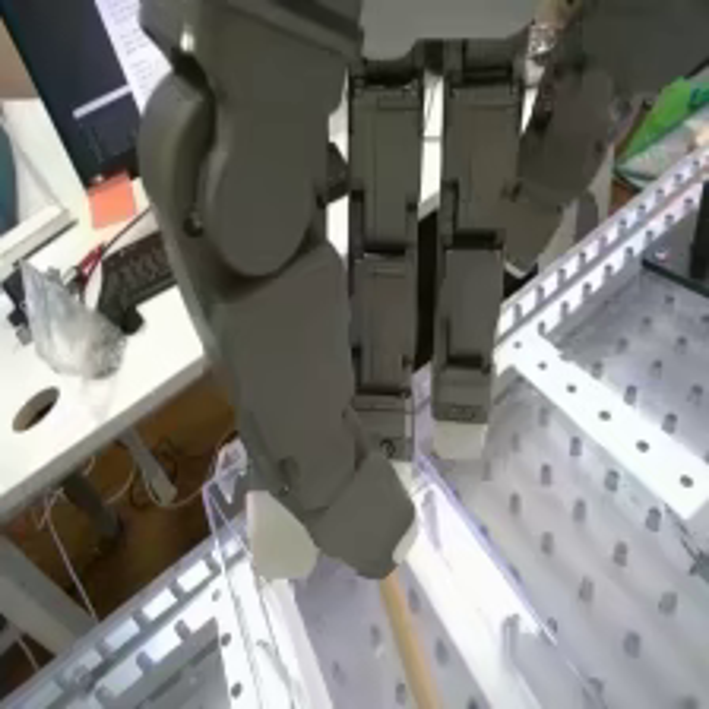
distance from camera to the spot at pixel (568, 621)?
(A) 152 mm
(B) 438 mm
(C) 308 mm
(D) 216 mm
D
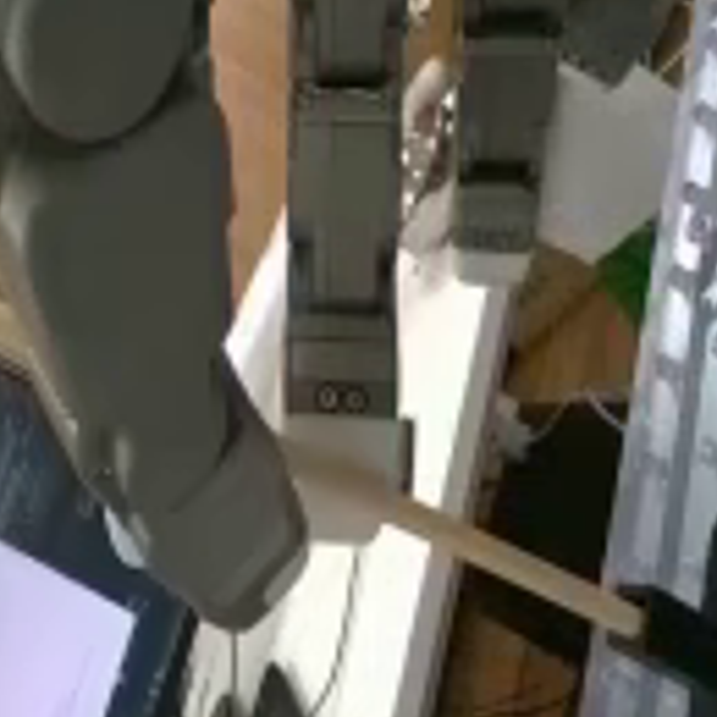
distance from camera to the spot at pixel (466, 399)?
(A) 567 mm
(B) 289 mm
A
